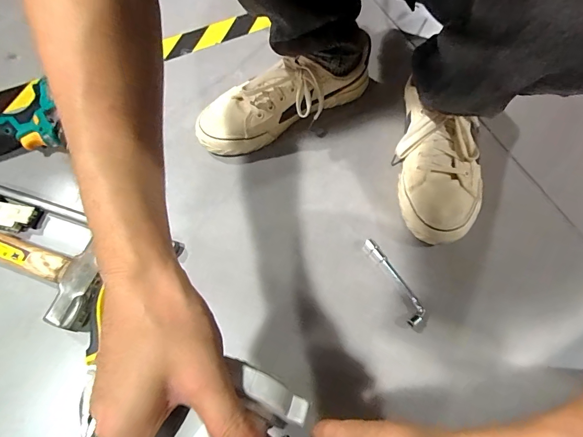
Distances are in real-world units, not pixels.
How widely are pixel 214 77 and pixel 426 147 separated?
1.106ft

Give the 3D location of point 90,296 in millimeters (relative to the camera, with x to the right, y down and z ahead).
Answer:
(-219, 84, 377)

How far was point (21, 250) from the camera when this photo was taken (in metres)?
0.40

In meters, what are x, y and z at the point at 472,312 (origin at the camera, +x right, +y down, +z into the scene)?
(0.209, 0.108, 0.411)

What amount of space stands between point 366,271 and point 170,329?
0.975ft

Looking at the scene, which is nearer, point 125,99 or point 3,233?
point 125,99

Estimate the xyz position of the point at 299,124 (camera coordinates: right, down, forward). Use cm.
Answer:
(1.2, -13.8, 51.7)

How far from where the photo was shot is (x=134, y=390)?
166mm

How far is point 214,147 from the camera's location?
0.47 meters

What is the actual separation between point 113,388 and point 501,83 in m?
0.32

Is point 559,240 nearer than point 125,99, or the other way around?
point 125,99

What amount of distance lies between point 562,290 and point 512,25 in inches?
13.05

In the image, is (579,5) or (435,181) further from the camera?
(435,181)

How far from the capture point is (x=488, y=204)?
46.4 centimetres

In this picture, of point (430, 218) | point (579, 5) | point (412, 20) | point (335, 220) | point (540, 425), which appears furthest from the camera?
point (412, 20)

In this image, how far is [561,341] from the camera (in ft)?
1.31

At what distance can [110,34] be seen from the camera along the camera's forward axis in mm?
205

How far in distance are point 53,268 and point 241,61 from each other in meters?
0.40

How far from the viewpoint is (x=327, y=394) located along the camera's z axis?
371mm

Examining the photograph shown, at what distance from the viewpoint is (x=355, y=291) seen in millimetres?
420

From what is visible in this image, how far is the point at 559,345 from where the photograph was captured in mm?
398

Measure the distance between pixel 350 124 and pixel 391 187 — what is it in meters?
0.12

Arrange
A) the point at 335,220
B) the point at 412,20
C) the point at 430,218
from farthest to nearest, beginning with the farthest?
the point at 412,20 > the point at 335,220 > the point at 430,218
